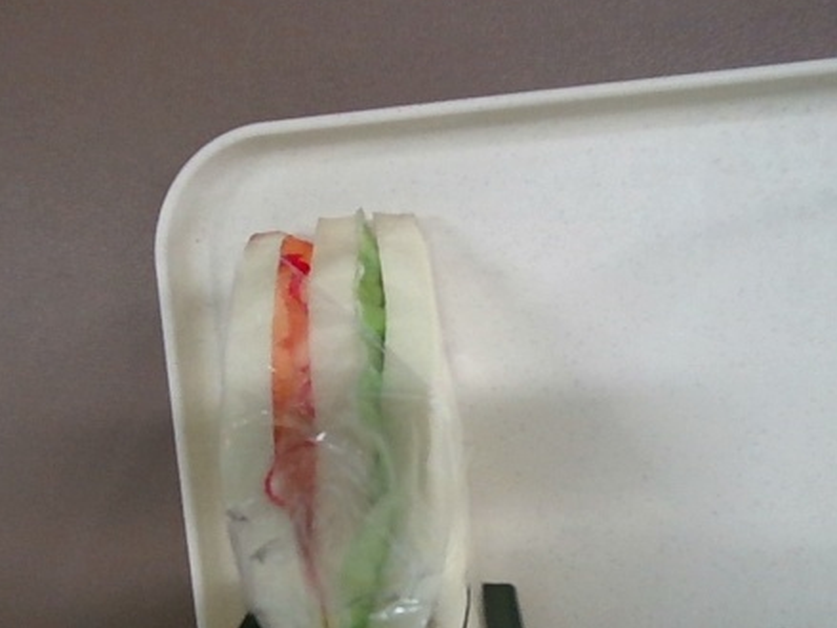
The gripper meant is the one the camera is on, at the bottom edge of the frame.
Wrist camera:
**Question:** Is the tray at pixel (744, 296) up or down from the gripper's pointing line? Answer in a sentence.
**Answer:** Shift up.

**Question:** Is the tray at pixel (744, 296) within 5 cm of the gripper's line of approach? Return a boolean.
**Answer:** false

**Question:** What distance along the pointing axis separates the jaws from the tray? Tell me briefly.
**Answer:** Approx. 3.7 cm.

